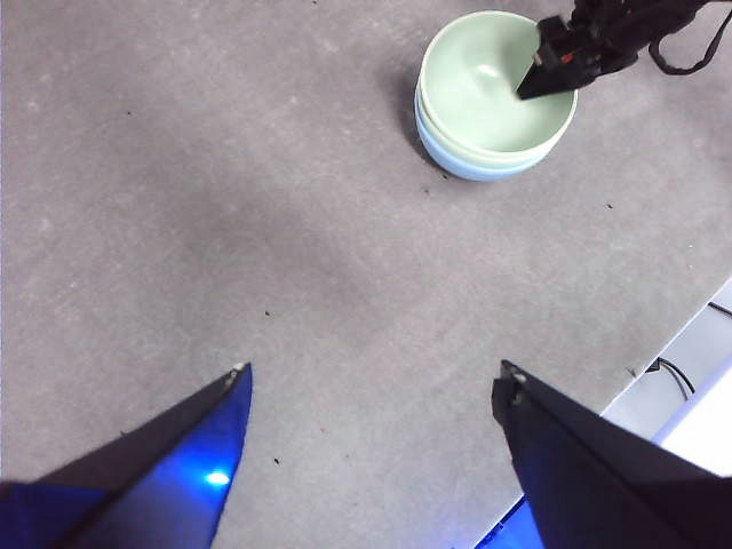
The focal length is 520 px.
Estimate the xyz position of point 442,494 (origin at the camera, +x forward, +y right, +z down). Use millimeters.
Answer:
(63, 8, 26)

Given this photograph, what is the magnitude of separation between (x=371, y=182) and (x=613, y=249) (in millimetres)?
245

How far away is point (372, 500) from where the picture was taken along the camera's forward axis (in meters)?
0.419

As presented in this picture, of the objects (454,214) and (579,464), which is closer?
(579,464)

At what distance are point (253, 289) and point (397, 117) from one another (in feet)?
0.749

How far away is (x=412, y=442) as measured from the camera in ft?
0.294

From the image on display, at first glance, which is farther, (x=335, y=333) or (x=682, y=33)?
(x=682, y=33)

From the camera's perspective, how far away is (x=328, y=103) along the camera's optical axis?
0.529m

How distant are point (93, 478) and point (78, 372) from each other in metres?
0.422

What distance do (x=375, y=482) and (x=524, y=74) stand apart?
385mm

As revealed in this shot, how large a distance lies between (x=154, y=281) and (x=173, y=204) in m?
0.076

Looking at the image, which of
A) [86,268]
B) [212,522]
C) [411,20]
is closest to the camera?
[212,522]

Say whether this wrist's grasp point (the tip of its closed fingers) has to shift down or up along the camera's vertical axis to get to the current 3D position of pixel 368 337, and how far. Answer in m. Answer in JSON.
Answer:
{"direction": "down", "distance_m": 0.029}

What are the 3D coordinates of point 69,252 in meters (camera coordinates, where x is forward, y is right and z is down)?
(0.460, -0.269, -0.020)

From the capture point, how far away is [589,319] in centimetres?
48.2

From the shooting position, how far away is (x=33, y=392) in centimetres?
42.3

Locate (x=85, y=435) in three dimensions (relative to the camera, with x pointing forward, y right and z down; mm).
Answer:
(416, -230, 128)

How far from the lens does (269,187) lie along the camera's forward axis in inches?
19.49

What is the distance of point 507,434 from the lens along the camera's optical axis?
0.109m

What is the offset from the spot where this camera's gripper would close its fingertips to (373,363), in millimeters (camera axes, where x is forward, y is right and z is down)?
(319, -1, 50)

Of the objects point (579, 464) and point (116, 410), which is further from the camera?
point (116, 410)

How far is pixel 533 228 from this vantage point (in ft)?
1.657

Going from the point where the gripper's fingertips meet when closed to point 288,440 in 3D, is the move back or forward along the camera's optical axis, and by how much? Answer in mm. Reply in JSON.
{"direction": "forward", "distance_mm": 295}

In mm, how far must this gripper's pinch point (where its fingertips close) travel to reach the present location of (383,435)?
30

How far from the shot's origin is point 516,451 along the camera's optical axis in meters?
0.105

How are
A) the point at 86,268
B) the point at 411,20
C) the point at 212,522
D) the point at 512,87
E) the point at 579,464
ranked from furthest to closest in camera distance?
the point at 411,20
the point at 512,87
the point at 86,268
the point at 579,464
the point at 212,522

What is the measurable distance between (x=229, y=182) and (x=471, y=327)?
0.867 feet
